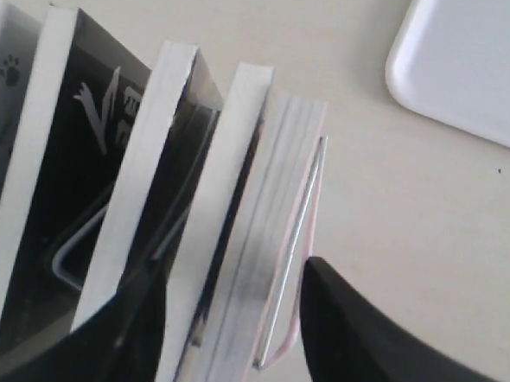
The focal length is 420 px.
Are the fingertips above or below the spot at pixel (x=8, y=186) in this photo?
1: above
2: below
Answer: 2
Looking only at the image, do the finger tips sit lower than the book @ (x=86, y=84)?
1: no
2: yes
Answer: 2
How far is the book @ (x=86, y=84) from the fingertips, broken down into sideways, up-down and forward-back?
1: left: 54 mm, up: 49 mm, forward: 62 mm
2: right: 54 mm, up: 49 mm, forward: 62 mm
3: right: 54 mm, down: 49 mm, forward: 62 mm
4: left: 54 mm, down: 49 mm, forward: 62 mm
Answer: 1
